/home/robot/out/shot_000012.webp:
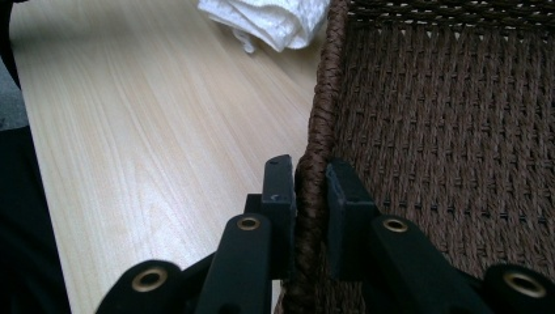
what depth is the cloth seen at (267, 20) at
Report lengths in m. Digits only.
0.25
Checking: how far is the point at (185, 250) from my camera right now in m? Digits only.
0.19
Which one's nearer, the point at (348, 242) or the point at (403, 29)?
point at (348, 242)
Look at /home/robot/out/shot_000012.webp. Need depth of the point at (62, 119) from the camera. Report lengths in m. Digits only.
0.25
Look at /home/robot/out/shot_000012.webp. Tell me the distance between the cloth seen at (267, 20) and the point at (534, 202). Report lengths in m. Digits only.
0.25
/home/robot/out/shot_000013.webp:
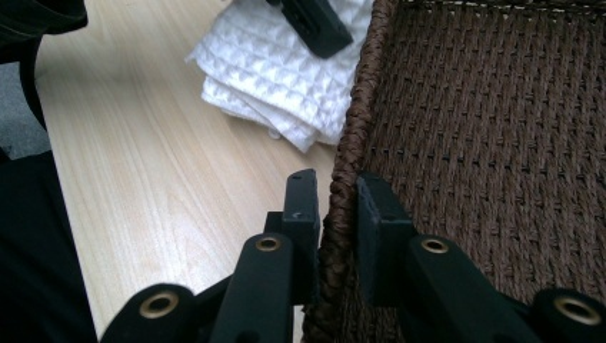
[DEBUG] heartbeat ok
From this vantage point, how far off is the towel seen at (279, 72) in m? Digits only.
0.20
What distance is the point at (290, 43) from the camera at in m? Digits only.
0.19
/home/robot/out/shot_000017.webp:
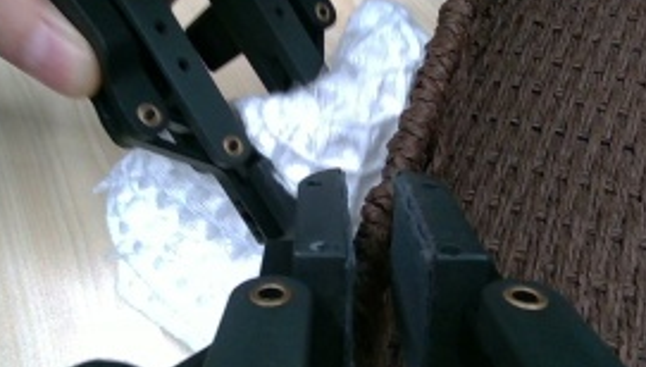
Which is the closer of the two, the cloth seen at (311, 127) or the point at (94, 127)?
cloth seen at (311, 127)
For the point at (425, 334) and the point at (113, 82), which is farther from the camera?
point at (113, 82)
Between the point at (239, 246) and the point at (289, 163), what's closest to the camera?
point at (289, 163)
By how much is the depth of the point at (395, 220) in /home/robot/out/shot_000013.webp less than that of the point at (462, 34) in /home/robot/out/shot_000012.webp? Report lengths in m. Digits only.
0.19
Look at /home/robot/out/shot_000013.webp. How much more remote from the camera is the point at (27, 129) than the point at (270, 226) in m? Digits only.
1.00
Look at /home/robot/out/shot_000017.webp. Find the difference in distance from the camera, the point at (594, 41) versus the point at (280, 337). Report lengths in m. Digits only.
0.20
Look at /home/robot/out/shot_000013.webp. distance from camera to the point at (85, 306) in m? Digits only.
0.27
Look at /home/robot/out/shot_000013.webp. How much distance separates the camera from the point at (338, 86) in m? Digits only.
0.20
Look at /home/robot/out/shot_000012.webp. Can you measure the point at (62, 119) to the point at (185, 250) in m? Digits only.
0.17
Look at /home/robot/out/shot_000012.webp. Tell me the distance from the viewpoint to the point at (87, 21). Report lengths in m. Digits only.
0.31
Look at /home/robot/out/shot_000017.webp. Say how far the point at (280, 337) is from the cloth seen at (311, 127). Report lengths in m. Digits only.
0.08
